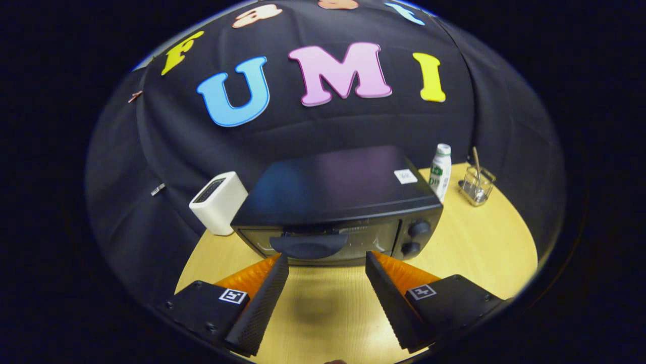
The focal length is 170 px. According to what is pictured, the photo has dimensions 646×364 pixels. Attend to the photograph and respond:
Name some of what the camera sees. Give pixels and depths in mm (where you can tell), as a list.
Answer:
- black toaster oven (337, 202)
- green label (440, 171): 351 mm
- worktop (470, 242)

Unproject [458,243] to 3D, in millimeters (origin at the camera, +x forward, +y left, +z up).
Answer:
(284, -315, -153)

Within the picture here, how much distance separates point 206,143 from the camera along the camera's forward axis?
591 mm

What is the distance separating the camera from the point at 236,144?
653mm

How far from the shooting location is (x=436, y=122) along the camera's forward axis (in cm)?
66.3

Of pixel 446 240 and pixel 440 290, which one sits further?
pixel 446 240

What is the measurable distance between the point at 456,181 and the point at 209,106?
1093 mm

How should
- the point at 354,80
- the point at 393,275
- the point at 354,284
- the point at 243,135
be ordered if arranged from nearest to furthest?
the point at 393,275, the point at 354,284, the point at 354,80, the point at 243,135

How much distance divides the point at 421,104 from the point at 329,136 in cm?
49.8

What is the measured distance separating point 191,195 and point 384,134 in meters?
1.004

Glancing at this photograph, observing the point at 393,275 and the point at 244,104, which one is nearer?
the point at 393,275

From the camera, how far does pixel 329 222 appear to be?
20.1cm

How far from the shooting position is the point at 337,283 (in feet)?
0.932

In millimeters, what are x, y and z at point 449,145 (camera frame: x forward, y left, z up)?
(745, -710, 287)

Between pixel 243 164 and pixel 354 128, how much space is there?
0.544 meters

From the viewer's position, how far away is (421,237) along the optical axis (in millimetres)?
208

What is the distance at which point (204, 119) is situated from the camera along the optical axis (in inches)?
21.36

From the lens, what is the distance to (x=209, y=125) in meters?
0.568
